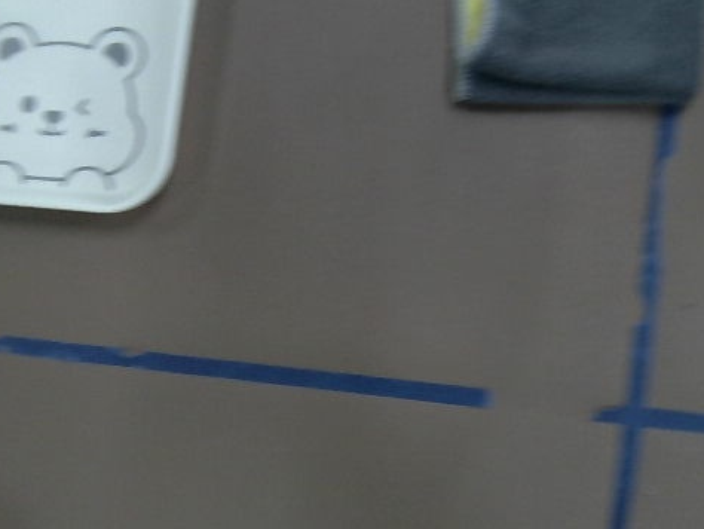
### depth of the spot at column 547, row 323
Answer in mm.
349 mm

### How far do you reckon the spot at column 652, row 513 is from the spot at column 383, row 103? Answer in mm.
250 mm

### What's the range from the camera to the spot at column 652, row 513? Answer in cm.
33.5 cm

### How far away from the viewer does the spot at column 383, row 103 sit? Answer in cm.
37.1 cm

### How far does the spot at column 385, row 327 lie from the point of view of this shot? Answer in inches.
14.1 in

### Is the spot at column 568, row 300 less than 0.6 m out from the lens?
Yes

